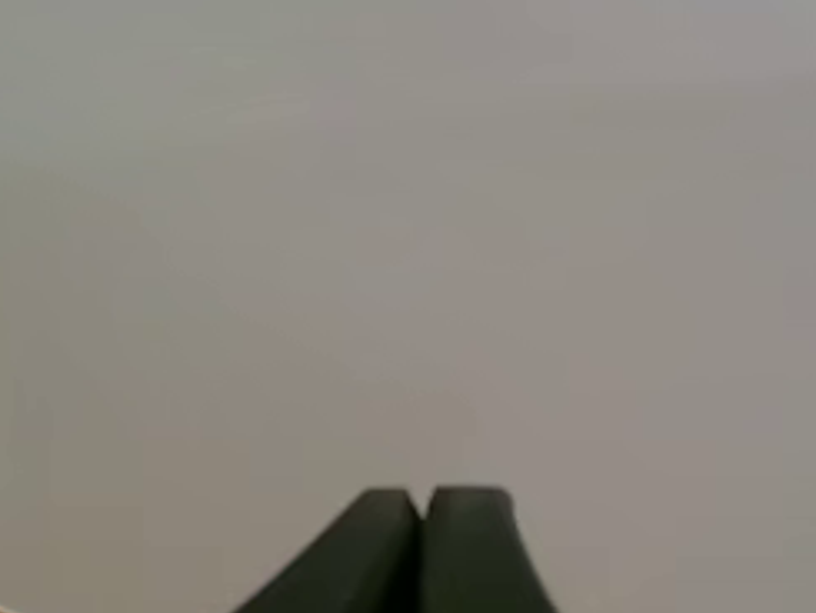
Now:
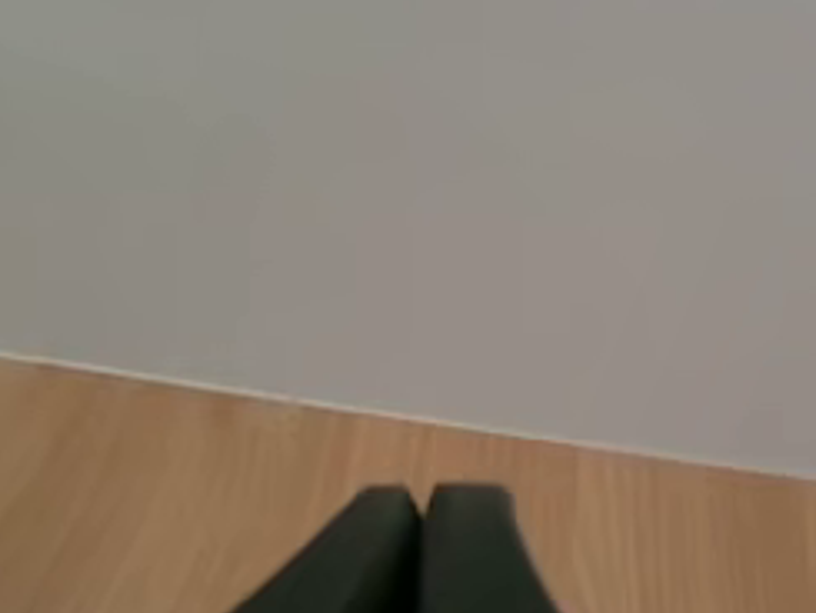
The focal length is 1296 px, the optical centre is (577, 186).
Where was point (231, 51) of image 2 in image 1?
[43, 368]
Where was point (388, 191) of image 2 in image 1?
[170, 517]
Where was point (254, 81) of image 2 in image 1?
[61, 398]
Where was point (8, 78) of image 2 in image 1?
out of view
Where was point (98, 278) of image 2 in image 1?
out of view
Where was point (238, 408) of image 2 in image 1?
out of view
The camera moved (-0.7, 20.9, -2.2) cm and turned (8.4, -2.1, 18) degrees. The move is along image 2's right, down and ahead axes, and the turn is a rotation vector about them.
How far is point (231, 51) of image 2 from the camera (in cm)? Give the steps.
Same point in image 1: (43, 368)
Lens distortion: small
With the camera's turn undone = (43, 368) rotated by (-8.4, 2.1, -18) degrees = (191, 716)
Disparity in y = 716 − 51 = 665 px
Pixels from centre = 716 − 186 = 530 px
Depth = (focal length × move down − pixels from centre × move ahead) ÷ disparity = (1296 × 20.9 − 530 × (-2.2)) ÷ 665 = (27086.4 − (-1166)) ÷ 665 = 28252.4 ÷ 665 = 42.5 cm
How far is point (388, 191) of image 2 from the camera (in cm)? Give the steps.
Same point in image 1: (170, 517)
Lens distortion: small
With the camera's turn undone = (170, 517) rotated by (-8.4, 2.1, -18) degrees = (357, 832)
Disparity in y = 832 − 191 = 641 px
Pixels from centre = 832 − 186 = 646 px
Depth = (focal length × move down − pixels from centre × move ahead) ÷ disparity = (1296 × 20.9 − 646 × (-2.2)) ÷ 641 = (27086.4 − (-1421.2)) ÷ 641 = 28507.6 ÷ 641 = 44.5 cm
